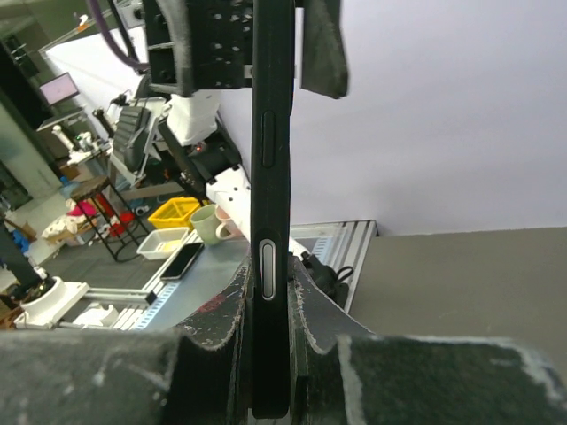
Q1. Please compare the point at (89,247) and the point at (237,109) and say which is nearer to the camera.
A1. point at (237,109)

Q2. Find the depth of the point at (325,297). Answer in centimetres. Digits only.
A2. 9.8

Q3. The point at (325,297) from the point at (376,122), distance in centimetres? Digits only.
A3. 64.8

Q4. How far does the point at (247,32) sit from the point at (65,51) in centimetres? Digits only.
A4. 383.8

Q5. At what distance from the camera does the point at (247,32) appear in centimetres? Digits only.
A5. 22.1

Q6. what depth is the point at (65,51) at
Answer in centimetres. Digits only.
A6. 318.1

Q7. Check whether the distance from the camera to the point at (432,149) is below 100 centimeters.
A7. Yes

